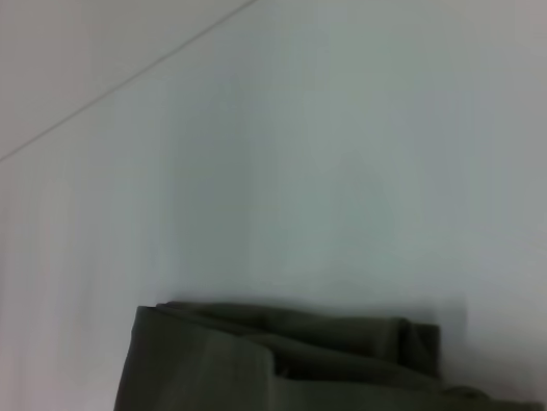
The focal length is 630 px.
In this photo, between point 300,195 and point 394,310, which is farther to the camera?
point 300,195

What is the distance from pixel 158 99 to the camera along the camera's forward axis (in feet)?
1.636

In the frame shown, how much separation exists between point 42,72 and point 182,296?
390 millimetres

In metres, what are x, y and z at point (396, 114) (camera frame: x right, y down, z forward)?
(0.062, -0.046, 0.318)

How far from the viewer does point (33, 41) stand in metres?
0.734

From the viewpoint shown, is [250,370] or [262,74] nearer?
[250,370]

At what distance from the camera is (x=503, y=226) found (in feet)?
0.869

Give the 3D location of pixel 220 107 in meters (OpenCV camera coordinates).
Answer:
(-0.036, -0.067, 0.433)

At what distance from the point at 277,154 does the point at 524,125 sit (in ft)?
0.505

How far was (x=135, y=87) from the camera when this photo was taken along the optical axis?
1.742 ft

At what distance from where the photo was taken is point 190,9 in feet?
1.594

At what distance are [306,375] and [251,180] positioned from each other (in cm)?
15.1

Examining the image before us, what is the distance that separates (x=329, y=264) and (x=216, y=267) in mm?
97

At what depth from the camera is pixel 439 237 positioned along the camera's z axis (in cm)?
28.6

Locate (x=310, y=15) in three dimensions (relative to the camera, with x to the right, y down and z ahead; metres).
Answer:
(0.022, -0.115, 0.382)

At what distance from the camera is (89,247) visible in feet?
1.773

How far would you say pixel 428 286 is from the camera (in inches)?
11.23

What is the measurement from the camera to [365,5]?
34.9cm

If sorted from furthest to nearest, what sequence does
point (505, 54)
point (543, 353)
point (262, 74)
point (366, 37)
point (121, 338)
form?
1. point (121, 338)
2. point (262, 74)
3. point (366, 37)
4. point (505, 54)
5. point (543, 353)

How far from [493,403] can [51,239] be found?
48.2cm

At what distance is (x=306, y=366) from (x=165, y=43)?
31.9 cm

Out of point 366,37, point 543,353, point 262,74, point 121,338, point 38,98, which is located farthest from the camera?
point 38,98

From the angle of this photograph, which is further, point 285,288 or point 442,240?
point 285,288
